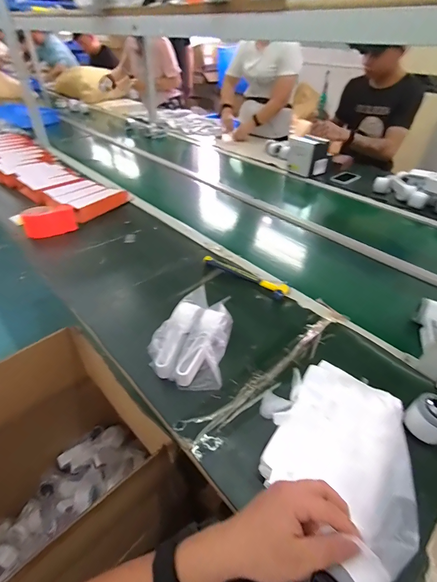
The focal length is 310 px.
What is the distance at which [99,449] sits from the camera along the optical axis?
0.973m

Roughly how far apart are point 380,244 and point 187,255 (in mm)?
1563

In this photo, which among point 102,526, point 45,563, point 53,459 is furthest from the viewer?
point 53,459

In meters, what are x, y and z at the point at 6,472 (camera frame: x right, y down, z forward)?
(-0.624, 0.536, 0.915)

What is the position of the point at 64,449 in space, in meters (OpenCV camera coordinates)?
(-0.506, 0.521, 1.018)

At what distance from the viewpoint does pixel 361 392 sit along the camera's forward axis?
49.6cm

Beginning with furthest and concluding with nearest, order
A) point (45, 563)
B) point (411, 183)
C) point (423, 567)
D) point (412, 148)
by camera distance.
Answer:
point (412, 148) > point (411, 183) > point (45, 563) > point (423, 567)

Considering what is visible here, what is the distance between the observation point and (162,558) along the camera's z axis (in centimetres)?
29.2

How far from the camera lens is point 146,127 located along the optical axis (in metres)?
1.874

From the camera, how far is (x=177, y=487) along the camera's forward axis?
0.682 metres

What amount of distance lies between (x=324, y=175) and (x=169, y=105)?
1598mm

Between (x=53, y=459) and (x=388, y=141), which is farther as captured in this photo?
(x=388, y=141)

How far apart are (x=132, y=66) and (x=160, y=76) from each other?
299mm

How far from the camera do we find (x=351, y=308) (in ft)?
6.181

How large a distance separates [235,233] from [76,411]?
4.978 feet

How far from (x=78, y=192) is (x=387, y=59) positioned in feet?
4.605

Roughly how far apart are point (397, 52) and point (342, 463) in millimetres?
1630

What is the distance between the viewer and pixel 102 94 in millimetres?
2352

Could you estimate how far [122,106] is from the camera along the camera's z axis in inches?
94.94

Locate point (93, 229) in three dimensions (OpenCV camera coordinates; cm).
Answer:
(-40.3, -20.0, 100.3)

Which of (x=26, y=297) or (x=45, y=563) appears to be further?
(x=26, y=297)

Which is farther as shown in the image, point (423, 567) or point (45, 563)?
point (45, 563)

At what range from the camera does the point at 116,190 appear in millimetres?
1079
